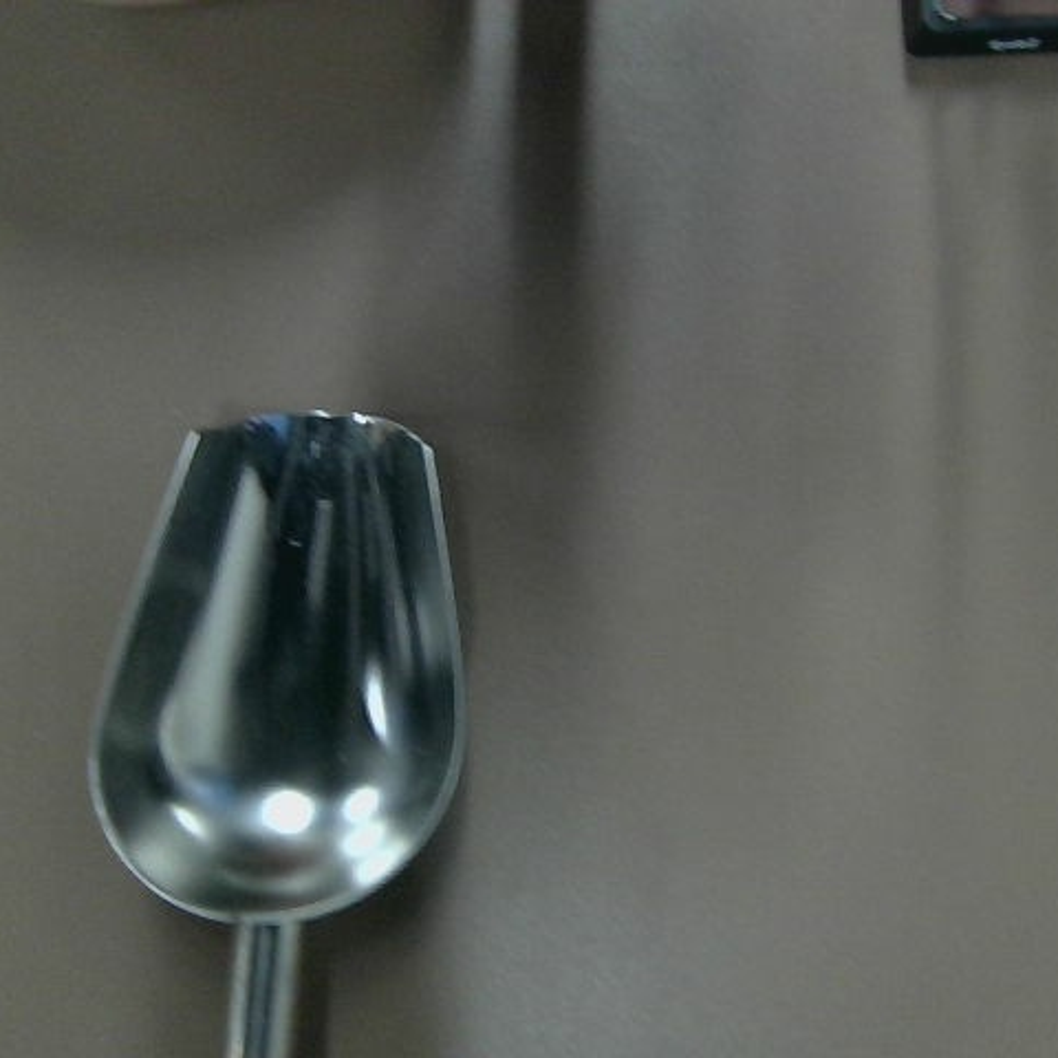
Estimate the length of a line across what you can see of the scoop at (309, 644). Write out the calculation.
True span ≈ 14.8 cm
Opposite edges: (223, 924), (379, 419)
Span in pixels = √((379 - 223)² + (924 - 419)²) = 529 px
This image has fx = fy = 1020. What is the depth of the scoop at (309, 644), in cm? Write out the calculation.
Depth = focal length × true span / span in pixels = 1020 × 14.8 / 529 = 28.5 cm
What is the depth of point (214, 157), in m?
0.32
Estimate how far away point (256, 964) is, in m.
0.27
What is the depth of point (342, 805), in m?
0.29
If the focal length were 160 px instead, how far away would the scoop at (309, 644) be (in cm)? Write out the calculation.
Depth = focal length × true span / span in pixels = 160 × 14.8 / 529 = 4.5 cm
